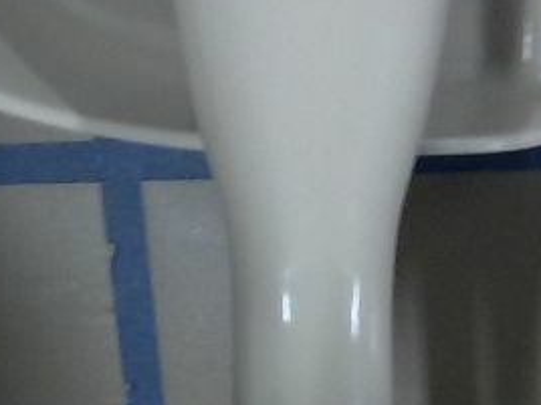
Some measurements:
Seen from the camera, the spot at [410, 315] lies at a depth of 210 mm.
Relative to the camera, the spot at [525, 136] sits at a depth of 188 mm.
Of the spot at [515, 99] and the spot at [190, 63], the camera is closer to the spot at [190, 63].
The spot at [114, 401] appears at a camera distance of 226 mm.
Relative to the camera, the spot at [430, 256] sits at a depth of 205 mm.
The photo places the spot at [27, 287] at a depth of 220 mm.
